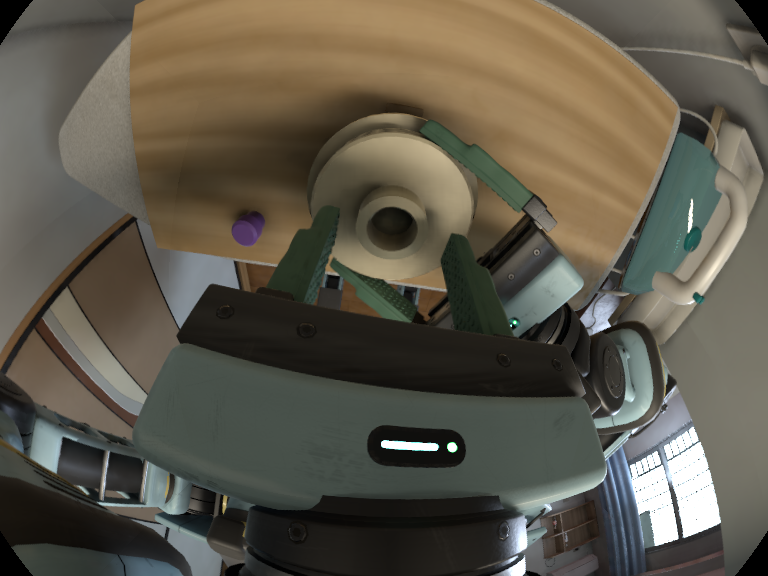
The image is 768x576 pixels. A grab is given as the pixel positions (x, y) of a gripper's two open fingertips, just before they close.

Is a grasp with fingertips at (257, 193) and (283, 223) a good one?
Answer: No

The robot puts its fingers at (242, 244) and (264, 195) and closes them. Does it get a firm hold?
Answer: Yes

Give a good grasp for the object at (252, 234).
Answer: [[237, 206], [270, 237]]

